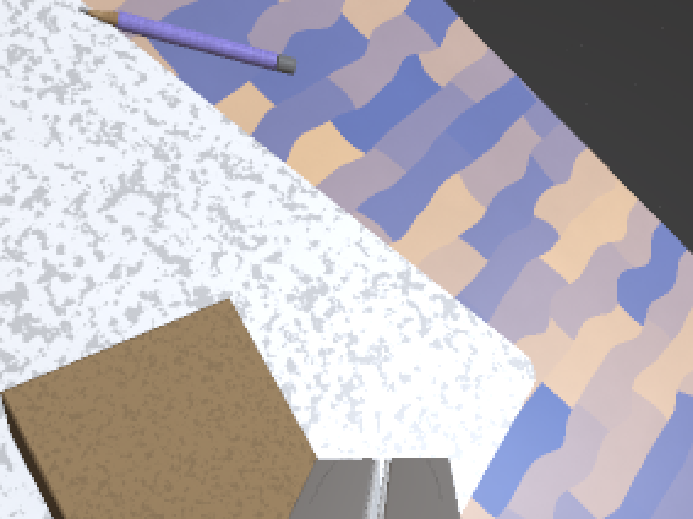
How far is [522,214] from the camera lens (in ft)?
1.476

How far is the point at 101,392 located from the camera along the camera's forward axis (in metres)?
0.277

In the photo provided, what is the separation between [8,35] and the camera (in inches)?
15.62

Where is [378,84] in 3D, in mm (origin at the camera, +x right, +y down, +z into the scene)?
(19, -96, 454)

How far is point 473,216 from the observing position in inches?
17.27

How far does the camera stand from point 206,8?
0.439 m

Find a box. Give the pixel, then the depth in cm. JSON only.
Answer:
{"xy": [182, 485], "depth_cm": 27.2}

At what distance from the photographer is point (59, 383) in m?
0.274

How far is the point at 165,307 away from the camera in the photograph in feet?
1.201

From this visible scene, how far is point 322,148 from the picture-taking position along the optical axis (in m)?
0.426

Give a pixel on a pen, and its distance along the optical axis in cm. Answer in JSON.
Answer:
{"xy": [194, 40], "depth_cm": 41.8}

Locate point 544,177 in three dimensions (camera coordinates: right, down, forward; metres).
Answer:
(0.116, -0.048, 0.466)
